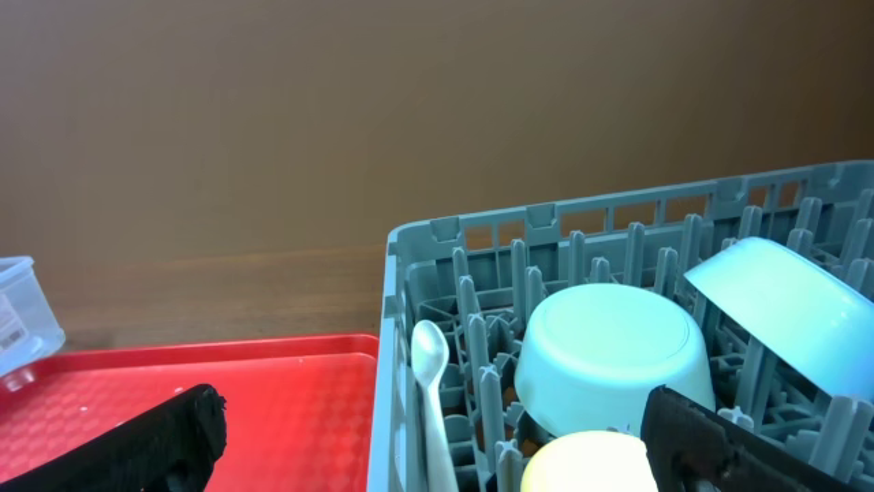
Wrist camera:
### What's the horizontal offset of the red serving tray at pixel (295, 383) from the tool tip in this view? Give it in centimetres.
left 12.4 centimetres

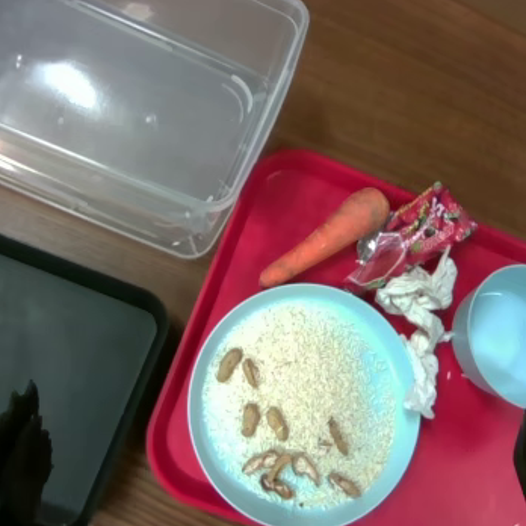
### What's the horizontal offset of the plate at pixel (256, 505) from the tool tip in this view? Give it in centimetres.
left 1.9 centimetres

